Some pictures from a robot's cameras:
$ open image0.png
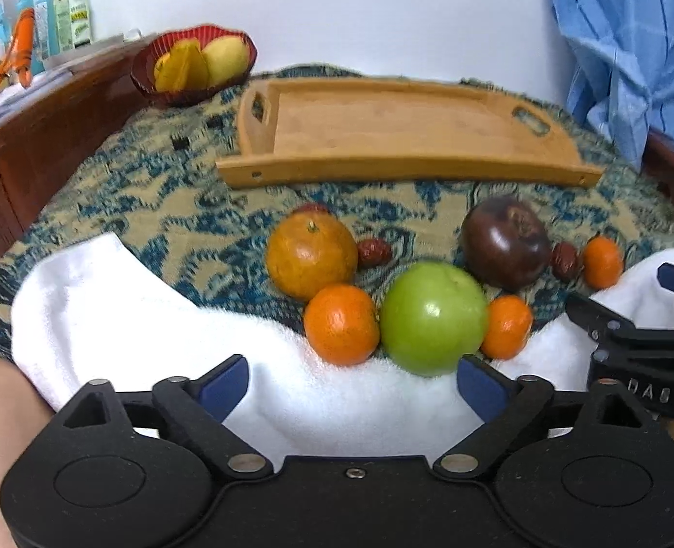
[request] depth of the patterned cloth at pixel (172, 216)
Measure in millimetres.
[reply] 269 mm.
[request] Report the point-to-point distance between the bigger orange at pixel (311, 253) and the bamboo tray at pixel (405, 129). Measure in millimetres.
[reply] 249 mm.
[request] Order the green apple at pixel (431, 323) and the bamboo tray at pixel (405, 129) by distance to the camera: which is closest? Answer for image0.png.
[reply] The green apple.
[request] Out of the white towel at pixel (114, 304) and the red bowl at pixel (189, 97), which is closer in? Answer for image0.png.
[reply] The white towel.
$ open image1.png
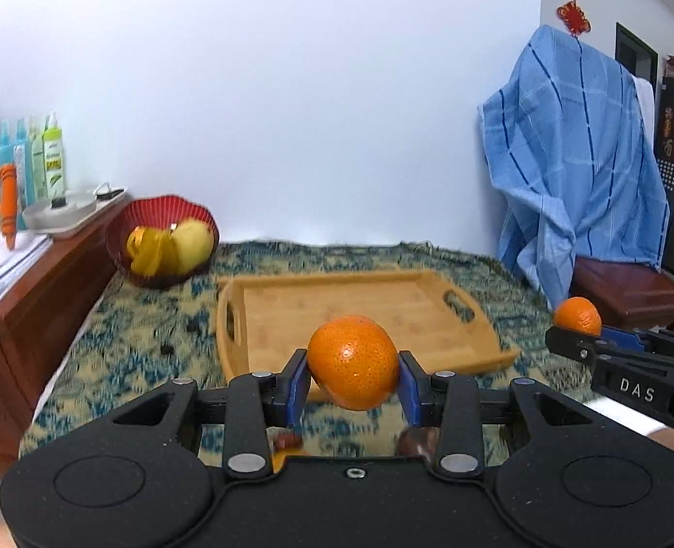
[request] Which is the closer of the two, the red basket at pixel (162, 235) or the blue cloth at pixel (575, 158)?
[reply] The red basket.
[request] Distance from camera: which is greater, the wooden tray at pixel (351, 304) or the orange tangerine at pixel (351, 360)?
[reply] The wooden tray.
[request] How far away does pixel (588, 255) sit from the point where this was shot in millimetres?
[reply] 860 mm.
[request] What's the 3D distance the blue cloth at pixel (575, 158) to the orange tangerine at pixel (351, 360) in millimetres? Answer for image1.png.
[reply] 968 mm.
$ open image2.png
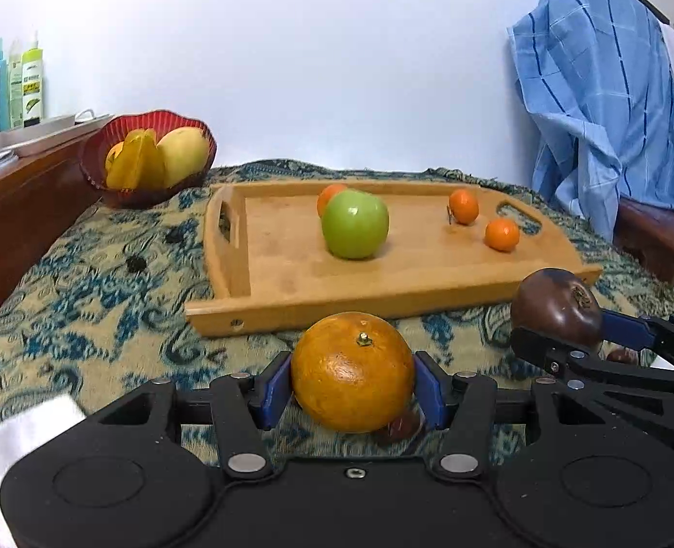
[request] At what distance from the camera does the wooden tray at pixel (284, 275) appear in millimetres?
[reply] 291 mm.
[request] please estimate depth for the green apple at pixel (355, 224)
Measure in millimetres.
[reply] 298 mm.
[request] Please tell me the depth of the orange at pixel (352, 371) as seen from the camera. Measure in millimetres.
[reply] 128 mm.
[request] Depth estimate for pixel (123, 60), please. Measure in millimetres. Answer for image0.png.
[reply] 473 mm.
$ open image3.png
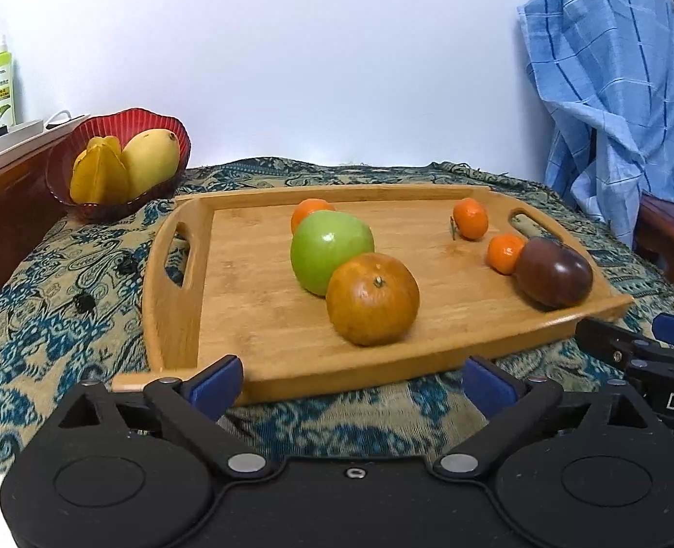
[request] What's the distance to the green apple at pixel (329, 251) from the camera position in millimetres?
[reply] 234 mm.
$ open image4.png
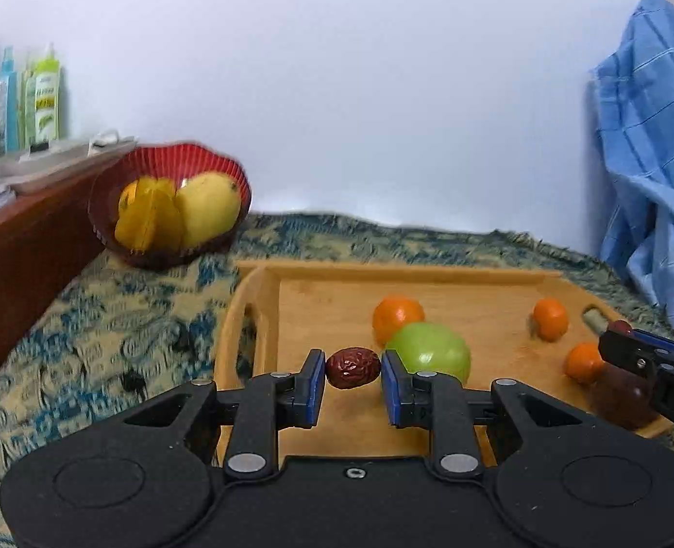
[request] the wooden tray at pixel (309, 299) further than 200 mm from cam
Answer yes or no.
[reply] Yes.
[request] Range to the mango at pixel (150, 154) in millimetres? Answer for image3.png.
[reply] 389 mm.
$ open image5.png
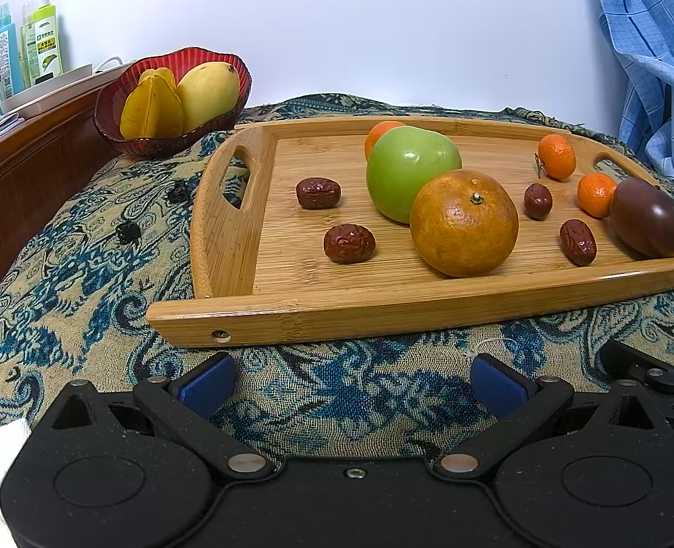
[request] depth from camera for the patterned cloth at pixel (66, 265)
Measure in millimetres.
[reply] 224 mm.
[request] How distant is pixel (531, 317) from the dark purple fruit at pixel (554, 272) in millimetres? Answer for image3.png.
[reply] 40 mm.
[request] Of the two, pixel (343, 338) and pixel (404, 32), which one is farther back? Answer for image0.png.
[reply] Pixel (404, 32).
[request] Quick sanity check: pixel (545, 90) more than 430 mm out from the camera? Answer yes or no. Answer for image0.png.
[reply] Yes.
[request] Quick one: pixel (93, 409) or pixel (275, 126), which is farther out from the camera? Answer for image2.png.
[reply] Pixel (275, 126).
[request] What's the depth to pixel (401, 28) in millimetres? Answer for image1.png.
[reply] 721 mm.
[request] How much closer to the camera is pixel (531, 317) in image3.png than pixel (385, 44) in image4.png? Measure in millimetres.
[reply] 283 mm.
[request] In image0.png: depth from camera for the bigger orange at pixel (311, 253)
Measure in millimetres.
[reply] 195 mm.
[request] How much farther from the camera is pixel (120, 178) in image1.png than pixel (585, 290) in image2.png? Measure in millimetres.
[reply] 580 mm.
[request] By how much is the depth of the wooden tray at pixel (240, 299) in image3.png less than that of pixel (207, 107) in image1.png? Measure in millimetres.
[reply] 483 mm.
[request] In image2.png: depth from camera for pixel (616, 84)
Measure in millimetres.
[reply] 608 mm.
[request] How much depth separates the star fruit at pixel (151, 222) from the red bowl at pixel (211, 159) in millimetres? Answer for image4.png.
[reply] 146 mm.
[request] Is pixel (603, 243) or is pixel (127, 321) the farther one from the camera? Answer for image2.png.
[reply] Pixel (603, 243).
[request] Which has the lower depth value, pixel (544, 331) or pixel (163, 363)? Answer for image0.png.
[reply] Pixel (163, 363).
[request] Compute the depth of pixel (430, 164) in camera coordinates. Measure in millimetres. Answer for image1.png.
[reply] 887 mm.
